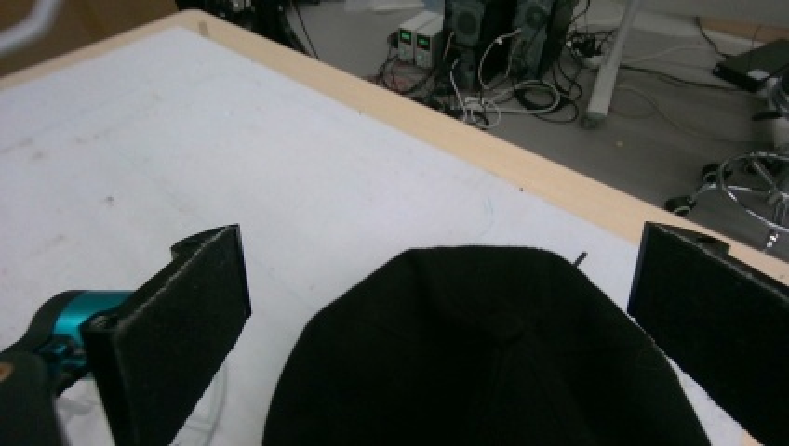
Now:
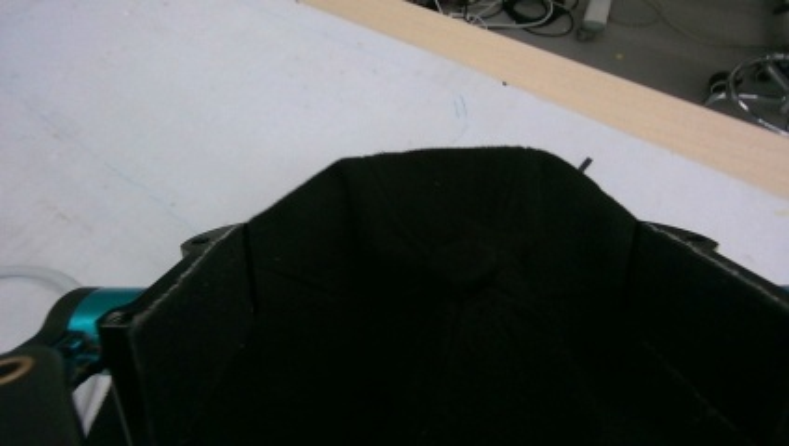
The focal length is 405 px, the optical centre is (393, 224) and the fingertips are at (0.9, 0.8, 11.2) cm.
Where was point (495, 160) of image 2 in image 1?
[518, 257]
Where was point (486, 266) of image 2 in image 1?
[517, 329]
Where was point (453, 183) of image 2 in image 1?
[487, 269]
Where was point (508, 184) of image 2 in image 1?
[527, 272]
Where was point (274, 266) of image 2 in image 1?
[370, 321]
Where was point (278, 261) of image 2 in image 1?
[372, 318]
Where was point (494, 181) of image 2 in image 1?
[516, 269]
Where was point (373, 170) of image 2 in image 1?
[434, 258]
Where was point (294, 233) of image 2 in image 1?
[381, 299]
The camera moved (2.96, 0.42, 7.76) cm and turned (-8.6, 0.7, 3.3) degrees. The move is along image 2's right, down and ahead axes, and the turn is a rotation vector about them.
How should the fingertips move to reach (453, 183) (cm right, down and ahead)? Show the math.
Same point in image 1: (487, 269)
Lens distortion: small
Corrected for the turn = (487, 269) rotated by (8.6, -0.7, -3.3) degrees = (482, 203)
Shift in x = 482 - 453 = 29 px
Pixels from centre = 482 - 393 = 89 px
Depth = (focal length · move right - pixels from centre · move ahead) / shift = (405 · 2.96 - 89 · 7.76) / 29 = (1198.8 - 690.64) / 29 = 508.16 / 29 = 17.5 cm
Right of the camera = (x - centre x) · depth / focal length = (453 - 393) · 17.5 / 405 = 2.6 cm
Down from the camera = (y - centre y) · depth / focal length = (183 - 224) · 17.5 / 405 = -1.8 cm
Offset = (right, down, depth) - fingertips = (2.6, -1.8, 17.5) - (0.9, 0.8, 11.2) = (1.7, -2.6, 6.3) cm
Would the fingertips close on that exact spot? no
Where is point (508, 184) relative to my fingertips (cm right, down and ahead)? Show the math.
Same point in image 1: (527, 272)
Lens distortion: small
Corrected for the turn = (527, 272) rotated by (8.6, -0.7, -3.3) degrees = (522, 203)
Shift in y = 203 - 184 = 19 px
Pixels from centre = 203 - 224 = -21 px
Depth = (focal length · move down - pixels from centre · move ahead) / shift = (405 · 0.42 - (-21) · 7.76) / 19 = (170.1 - (-162.96)) / 19 = 333.06 / 19 = 17.5 cm
Right of the camera = (x - centre x) · depth / focal length = (508 - 393) · 17.5 / 405 = 5.0 cm
Down from the camera = (y - centre y) · depth / focal length = (184 - 224) · 17.5 / 405 = -1.7 cm
Offset = (right, down, depth) - fingertips = (5.0, -1.7, 17.5) - (0.9, 0.8, 11.2) = (4.1, -2.5, 6.3) cm
Would the fingertips close on that exact spot? no
